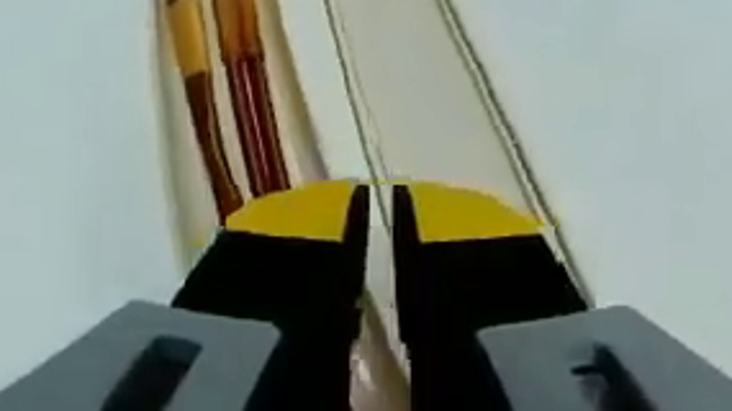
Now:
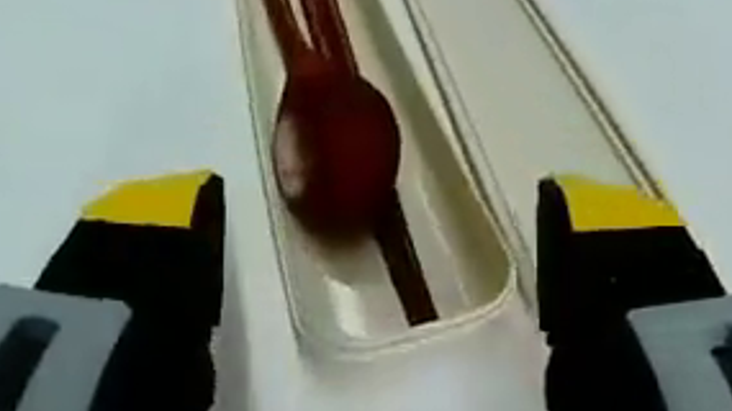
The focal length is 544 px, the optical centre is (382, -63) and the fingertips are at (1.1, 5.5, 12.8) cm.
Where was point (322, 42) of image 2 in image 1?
[258, 177]
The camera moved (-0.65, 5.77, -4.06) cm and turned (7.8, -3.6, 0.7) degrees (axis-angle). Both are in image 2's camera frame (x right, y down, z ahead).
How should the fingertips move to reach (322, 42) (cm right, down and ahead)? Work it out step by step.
Match in image 1: (258, 177)
Lens distortion: noticeable, but triangulation still works here
Corrected for the turn = (258, 177) rotated by (-7.8, 3.6, -0.7) degrees = (289, 269)
Parallax in y = 269 - 42 = 227 px
Pixels from centre = 269 - (-63) = 332 px
Depth = (focal length · move down - pixels from centre · move ahead) / parallax = (544 · 5.77 - 332 · (-4.06)) / 227 = (3138.88 - (-1347.92)) / 227 = 4486.8 / 227 = 19.8 cm
Right of the camera = (x - centre x) · depth / focal length = (322 - 382) · 19.8 / 544 = -2.2 cm
Down from the camera = (y - centre y) · depth / focal length = (42 - (-63)) · 19.8 / 544 = 3.8 cm
From the fingertips = (right, down, depth) - fingertips = (-2.2, 3.8, 19.8) - (1.1, 5.5, 12.8) = (-3.3, -1.7, 7.0) cm
Is that point where the fingertips would close? no
